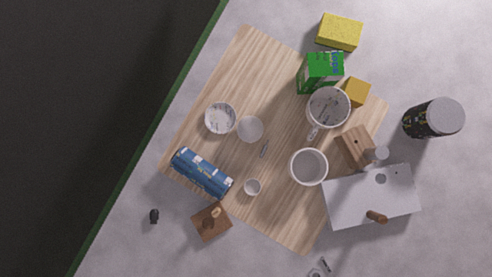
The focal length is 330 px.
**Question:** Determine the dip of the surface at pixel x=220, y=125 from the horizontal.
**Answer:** 1°

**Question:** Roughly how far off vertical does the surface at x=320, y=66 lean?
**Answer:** 90°

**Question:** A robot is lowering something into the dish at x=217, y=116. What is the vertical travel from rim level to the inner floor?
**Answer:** 1.0cm

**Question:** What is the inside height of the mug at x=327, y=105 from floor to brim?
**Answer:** 7.2cm

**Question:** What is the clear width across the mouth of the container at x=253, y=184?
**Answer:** 3.4cm

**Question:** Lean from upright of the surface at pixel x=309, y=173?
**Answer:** 90°

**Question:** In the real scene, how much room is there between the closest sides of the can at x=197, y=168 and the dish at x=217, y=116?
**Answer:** 5.8cm

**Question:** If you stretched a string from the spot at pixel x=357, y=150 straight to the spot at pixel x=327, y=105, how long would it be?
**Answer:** 12.6cm

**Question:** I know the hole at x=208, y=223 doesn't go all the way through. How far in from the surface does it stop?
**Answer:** 0.7cm

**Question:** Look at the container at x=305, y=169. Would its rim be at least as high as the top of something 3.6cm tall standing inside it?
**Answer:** yes

